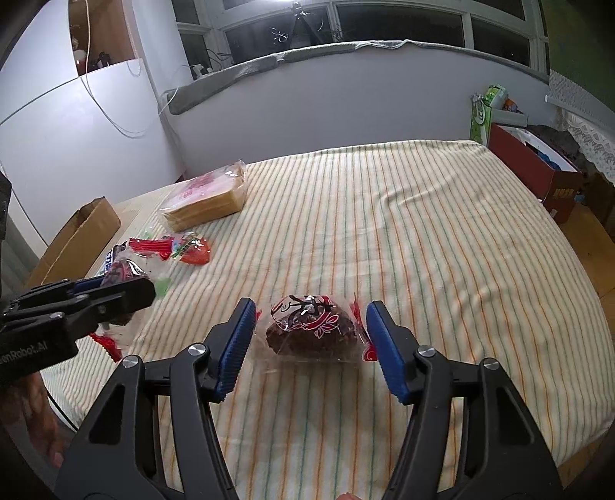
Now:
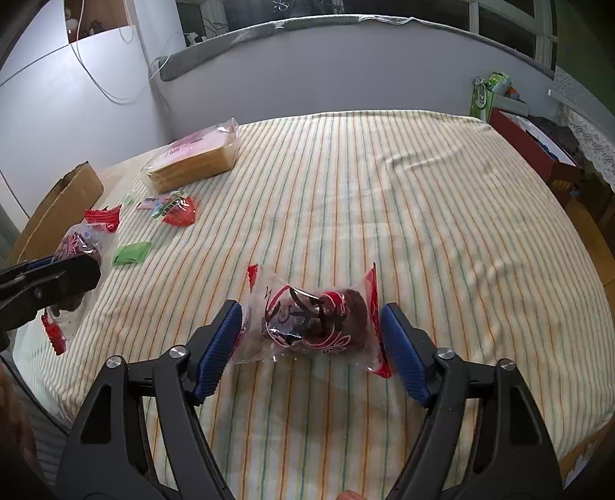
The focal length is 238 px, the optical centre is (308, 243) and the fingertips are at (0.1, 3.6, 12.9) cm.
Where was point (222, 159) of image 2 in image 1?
[231, 201]
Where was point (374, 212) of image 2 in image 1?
[367, 250]
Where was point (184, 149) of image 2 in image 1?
[196, 191]
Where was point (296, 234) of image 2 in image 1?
[298, 273]
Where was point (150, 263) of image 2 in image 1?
[171, 298]
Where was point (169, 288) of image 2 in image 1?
[189, 321]
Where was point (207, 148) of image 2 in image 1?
[217, 191]
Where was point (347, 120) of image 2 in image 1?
[346, 156]
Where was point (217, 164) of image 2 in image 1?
[228, 205]
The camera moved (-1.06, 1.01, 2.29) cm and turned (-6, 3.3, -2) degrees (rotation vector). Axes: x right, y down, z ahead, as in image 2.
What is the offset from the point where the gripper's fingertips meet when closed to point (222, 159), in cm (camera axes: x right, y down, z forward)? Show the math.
In image 1: (231, 201)
Lens distortion: too large to triangulate
Depth by eye ≈ 22.6 cm
Right of the camera ≈ -9.0 cm
Down from the camera ≈ -8.7 cm
Offset = (right, down, depth) - fingertips = (-9.0, -8.7, 22.6) - (0.1, 3.6, 12.9) = (-9.1, -12.3, 9.7) cm
Between the fingers? no
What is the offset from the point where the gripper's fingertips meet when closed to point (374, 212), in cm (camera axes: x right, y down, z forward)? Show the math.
In image 1: (367, 250)
Lens distortion: small
Corrected for the turn = (367, 250) rotated by (6, -3.3, 2) degrees = (353, 227)
Shift in x = 353 - 374 = -21 px
Pixels from centre = 353 - 308 = 45 px
Depth = (focal length × move right - pixels from centre × move ahead) / shift = (238 × (-1.06) - 45 × 2.29) / (-21) = (-252.28 - 103.05) / (-21) = -355.33 / (-21) = 16.9 cm
Right of the camera ≈ 4.8 cm
Down from the camera ≈ -2.3 cm
Offset = (right, down, depth) - fingertips = (4.8, -2.3, 16.9) - (0.1, 3.6, 12.9) = (4.7, -5.9, 4.0) cm
Between the fingers? no
